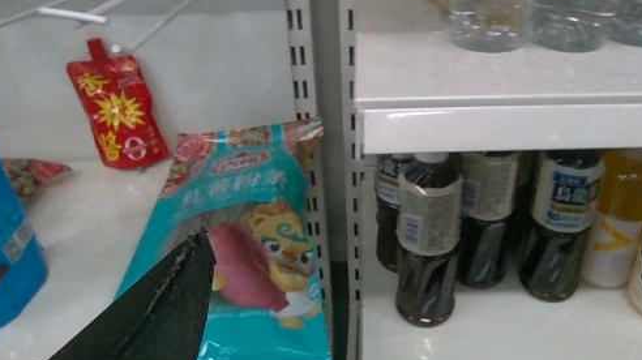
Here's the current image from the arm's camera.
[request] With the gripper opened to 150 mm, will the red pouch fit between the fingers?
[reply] Yes.
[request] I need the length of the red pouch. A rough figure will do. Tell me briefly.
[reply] Judging from the image, the red pouch is about 179 mm long.
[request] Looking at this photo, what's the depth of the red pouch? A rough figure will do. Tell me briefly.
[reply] The red pouch has a depth from the camera of 685 mm.
